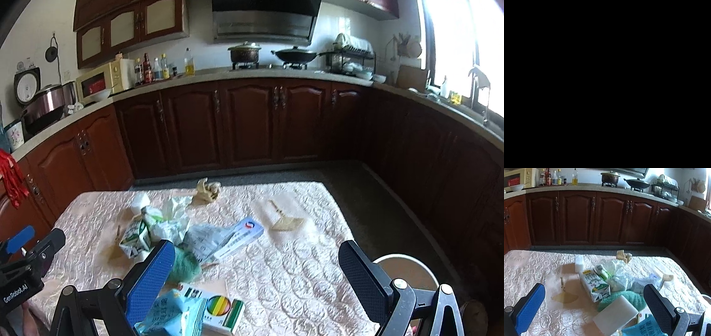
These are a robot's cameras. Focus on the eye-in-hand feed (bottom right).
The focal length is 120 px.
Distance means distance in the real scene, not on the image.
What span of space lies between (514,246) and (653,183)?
2.328 m

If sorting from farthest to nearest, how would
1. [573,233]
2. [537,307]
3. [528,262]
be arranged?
[573,233], [528,262], [537,307]

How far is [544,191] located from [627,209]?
0.992 metres

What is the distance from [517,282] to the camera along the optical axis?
0.957 ft

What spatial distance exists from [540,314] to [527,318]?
0.742 ft

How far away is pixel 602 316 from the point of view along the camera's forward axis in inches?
9.22

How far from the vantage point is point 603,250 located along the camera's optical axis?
5.155 ft

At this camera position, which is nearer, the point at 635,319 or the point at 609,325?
the point at 609,325

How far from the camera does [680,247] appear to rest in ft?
4.866

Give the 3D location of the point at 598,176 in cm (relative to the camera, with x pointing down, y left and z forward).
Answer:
(-116.4, 10.7, 154.3)

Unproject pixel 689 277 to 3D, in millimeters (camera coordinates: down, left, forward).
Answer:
(335, -1109, 1265)

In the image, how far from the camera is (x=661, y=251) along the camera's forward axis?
177.8 cm

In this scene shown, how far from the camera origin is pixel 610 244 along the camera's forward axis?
1.557m

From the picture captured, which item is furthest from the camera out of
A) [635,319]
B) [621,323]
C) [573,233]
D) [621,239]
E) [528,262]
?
[621,239]

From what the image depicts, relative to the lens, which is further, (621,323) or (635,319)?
(635,319)

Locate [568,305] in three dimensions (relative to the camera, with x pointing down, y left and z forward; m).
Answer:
(0.143, 0.101, 0.276)

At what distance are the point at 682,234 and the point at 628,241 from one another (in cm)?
82.7

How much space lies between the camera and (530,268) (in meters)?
0.359

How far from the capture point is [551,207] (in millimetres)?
1137

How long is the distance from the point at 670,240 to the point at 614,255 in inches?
37.73

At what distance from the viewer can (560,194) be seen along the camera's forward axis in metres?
1.091

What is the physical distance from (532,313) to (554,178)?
1.708 meters

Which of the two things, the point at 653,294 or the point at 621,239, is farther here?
the point at 621,239
